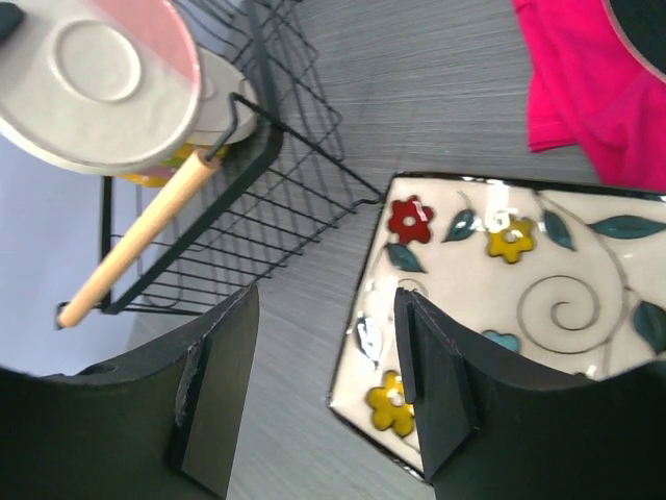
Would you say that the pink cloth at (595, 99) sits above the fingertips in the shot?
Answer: yes
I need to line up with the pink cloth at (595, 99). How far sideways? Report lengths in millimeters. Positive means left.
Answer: -180
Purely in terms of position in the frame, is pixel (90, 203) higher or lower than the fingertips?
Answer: higher
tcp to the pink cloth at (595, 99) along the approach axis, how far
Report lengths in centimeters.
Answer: 17.3
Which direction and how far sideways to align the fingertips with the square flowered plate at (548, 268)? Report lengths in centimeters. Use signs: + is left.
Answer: -13.6
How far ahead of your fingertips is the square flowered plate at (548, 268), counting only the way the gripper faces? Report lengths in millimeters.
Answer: 72
